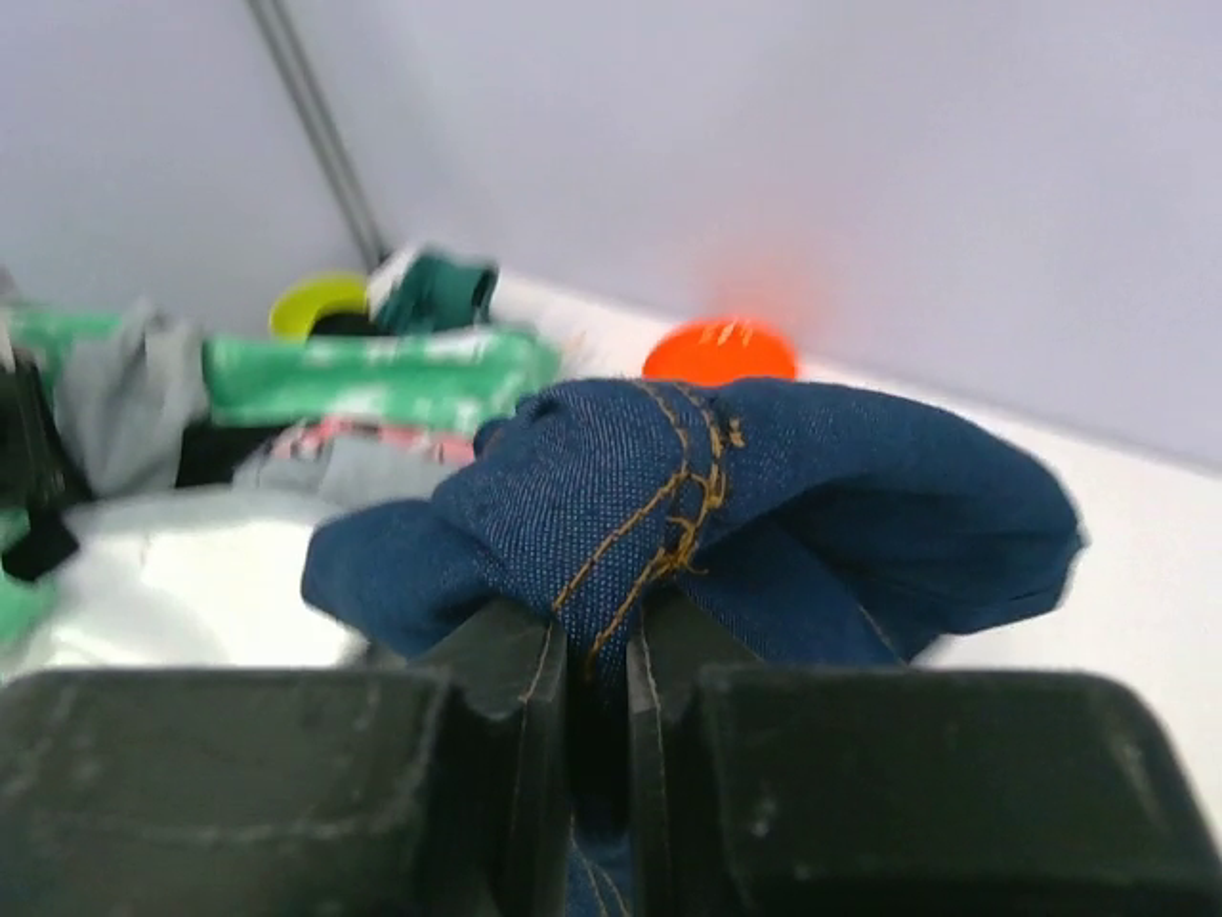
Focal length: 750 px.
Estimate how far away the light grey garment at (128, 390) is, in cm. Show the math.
True span ≈ 12.2 cm
Endpoints: (122, 321), (139, 491)
Span in pixels = sqrt((139 - 122)^2 + (491 - 321)^2) = 171 px
Depth = focal length * true span / span in pixels = 750 * 12.2 / 171 = 53.5 cm
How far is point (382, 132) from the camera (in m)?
0.820
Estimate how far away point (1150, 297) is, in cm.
53.3
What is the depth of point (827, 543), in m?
0.139
